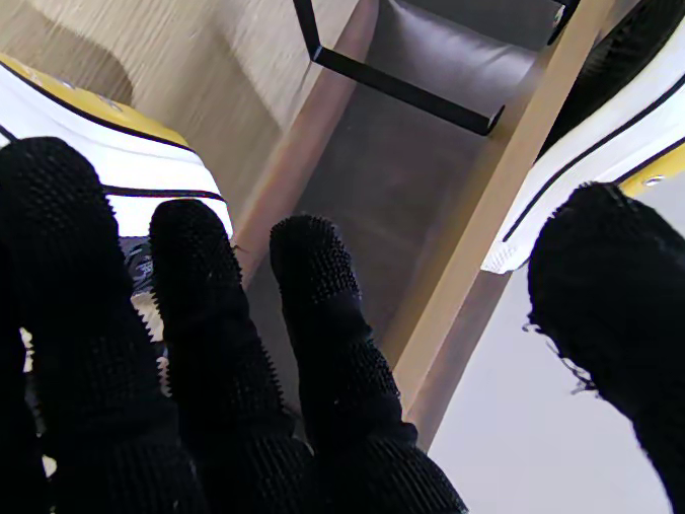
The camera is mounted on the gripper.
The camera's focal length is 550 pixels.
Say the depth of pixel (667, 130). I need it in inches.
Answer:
Around 9.2 in.
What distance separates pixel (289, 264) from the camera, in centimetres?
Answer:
Around 11.3 cm.
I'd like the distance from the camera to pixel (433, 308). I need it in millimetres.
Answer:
Around 243 mm.
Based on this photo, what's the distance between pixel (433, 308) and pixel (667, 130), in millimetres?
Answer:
Around 112 mm.
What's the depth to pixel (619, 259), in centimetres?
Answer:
Around 7.7 cm.
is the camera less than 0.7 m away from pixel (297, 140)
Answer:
Yes.
